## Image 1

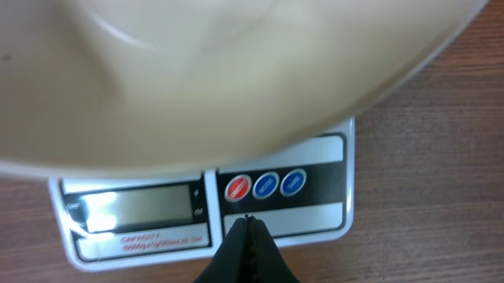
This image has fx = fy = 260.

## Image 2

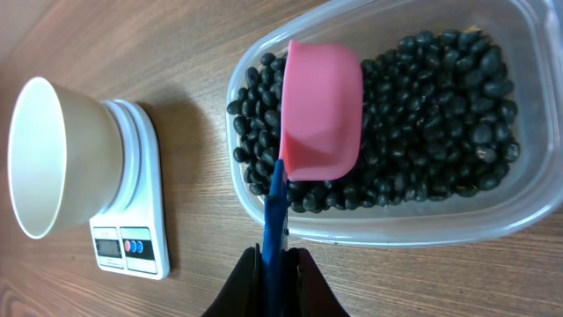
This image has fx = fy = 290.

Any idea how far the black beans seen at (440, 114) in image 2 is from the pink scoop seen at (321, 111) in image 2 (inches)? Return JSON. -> {"estimate_in": 2.9}
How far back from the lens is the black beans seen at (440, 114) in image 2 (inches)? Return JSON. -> {"estimate_in": 6.1}
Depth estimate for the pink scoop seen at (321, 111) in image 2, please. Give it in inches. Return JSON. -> {"estimate_in": 5.0}
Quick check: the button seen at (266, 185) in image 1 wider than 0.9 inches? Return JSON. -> {"estimate": false}
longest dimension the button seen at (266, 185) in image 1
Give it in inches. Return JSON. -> {"estimate_in": 0.6}
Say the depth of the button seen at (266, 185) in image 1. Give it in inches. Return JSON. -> {"estimate_in": 5.2}
